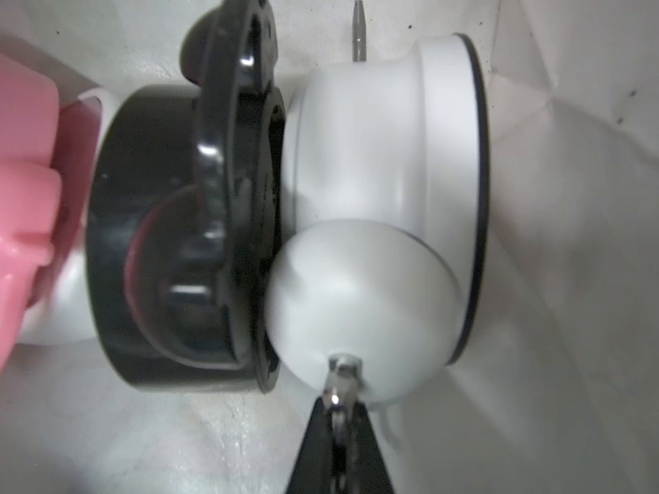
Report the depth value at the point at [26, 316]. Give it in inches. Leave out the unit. 4.0
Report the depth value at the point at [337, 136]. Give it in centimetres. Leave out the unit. 9.5
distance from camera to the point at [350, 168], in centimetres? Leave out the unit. 9.4
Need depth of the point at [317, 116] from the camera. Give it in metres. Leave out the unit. 0.097
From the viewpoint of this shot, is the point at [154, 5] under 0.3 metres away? Yes.
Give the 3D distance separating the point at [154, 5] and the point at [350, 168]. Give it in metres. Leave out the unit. 0.119
